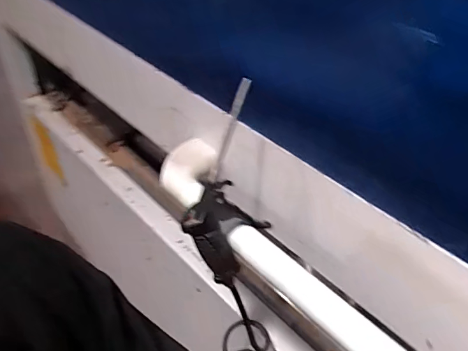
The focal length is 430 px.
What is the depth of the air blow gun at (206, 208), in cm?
44.9
